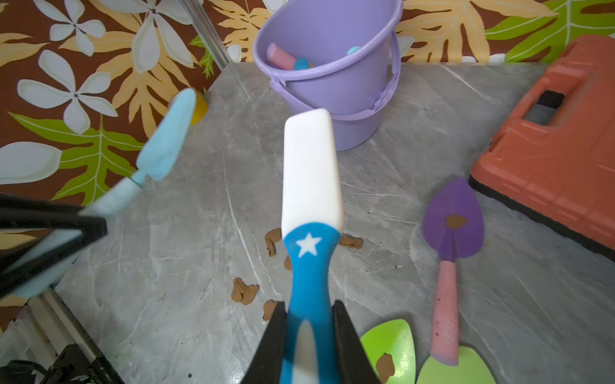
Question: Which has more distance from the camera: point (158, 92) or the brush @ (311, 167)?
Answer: point (158, 92)

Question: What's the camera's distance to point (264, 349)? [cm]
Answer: 6.9 cm

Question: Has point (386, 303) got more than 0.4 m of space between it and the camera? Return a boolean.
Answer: false

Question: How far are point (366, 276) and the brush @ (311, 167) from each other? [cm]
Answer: 22.8 cm

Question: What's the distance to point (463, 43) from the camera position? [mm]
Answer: 426 mm

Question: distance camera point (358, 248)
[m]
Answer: 0.318 m

